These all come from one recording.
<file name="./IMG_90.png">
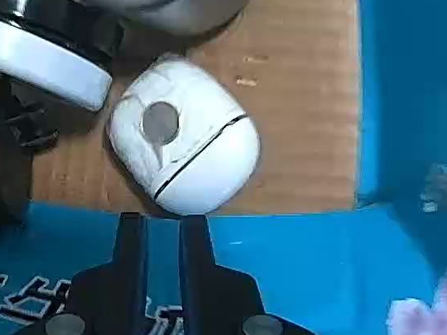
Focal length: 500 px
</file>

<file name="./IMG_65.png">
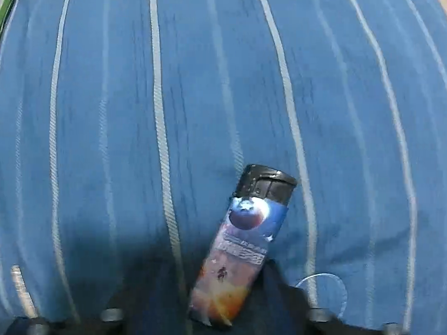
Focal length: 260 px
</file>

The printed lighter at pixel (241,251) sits 10.9 centimeters from the camera.
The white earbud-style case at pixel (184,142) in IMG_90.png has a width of 5.1 centimeters.
